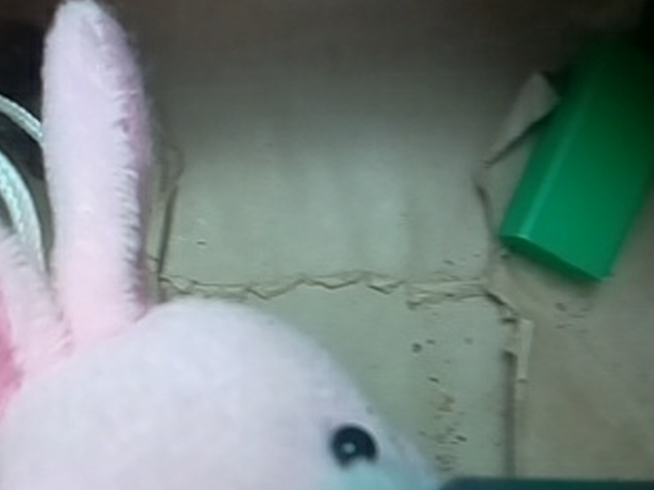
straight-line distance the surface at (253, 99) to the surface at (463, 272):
0.08 meters.
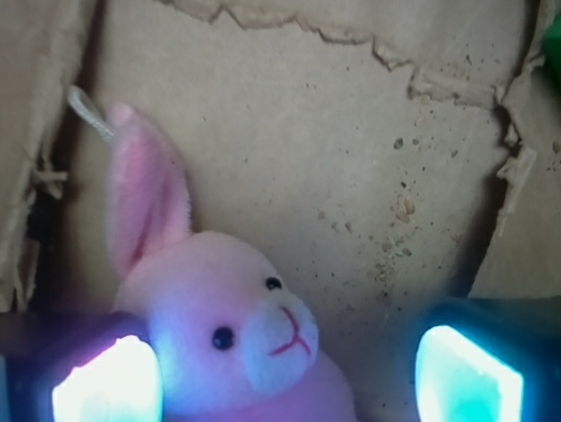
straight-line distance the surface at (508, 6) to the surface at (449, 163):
0.04 meters.
